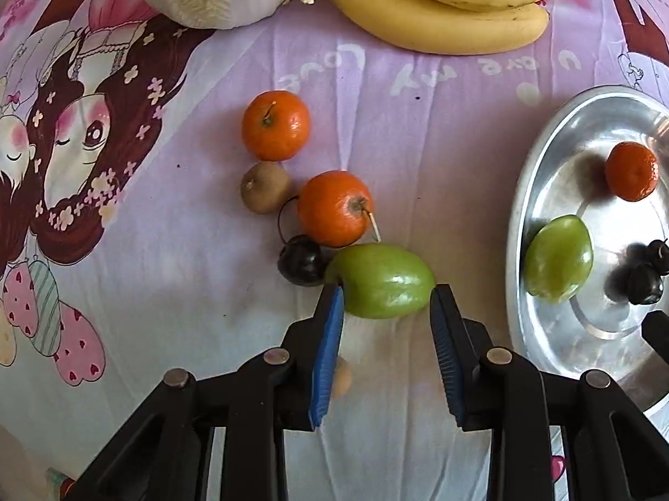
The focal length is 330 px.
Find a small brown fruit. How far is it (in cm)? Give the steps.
Location: (265, 187)
Opposite edges: (246, 207), (284, 169)
Size in the image = √((284 − 246)² + (207 − 169)²) = 54 px
Physical size ≈ 2.7 cm
Depth = focal length × physical size ÷ size in the image = 330 × 2.7 ÷ 54 = 16.5 cm
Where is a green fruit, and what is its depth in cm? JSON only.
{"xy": [383, 281], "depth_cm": 14.5}
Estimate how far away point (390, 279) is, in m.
0.146
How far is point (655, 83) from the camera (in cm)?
22.0
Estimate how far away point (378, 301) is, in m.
0.144
